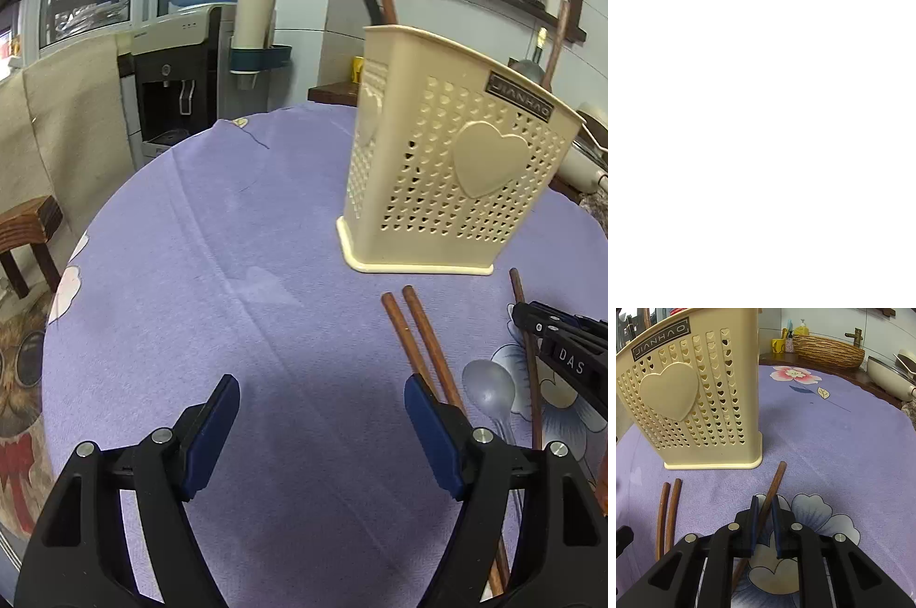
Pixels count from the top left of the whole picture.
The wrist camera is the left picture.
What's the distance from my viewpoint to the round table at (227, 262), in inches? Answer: 7.4 in
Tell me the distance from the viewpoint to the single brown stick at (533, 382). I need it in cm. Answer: 14.5 cm
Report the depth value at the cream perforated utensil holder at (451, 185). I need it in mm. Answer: 139 mm
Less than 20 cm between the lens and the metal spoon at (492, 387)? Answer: yes
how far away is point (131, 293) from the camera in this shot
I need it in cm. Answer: 16.8 cm
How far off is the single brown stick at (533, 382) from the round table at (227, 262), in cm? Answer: 22.8 cm
